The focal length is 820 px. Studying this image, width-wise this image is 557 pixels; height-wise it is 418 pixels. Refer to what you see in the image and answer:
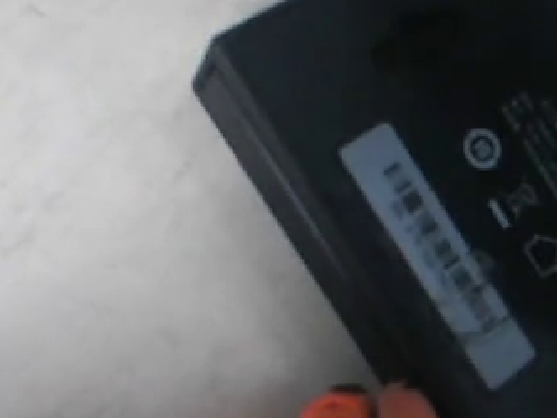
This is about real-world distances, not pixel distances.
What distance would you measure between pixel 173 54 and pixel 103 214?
0.089 feet

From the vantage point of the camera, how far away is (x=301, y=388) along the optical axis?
0.418 feet

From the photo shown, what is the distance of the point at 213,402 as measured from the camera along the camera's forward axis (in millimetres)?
124

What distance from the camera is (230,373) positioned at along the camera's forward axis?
0.125 meters

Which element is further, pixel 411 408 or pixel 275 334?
pixel 275 334

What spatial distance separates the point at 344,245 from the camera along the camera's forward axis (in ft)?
0.360

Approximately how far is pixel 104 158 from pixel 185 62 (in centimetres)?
2.0

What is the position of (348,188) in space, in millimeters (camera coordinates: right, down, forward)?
(9, -3, 110)

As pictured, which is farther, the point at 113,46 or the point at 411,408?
the point at 113,46

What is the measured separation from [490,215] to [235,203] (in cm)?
3.9

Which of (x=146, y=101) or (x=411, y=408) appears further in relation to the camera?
(x=146, y=101)

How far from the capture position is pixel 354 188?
4.36 inches

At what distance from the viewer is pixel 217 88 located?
116 millimetres

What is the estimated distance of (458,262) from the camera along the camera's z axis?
0.369ft

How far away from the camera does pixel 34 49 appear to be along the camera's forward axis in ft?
0.414

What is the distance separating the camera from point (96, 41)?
0.421ft

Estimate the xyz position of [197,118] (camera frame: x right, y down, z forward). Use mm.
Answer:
(-12, -14, 130)

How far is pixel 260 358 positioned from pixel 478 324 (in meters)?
0.034

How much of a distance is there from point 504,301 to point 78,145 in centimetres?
6.6

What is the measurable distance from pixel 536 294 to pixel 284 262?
0.128 feet

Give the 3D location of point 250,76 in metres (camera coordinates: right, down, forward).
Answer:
(-0.004, -0.017, 0.110)
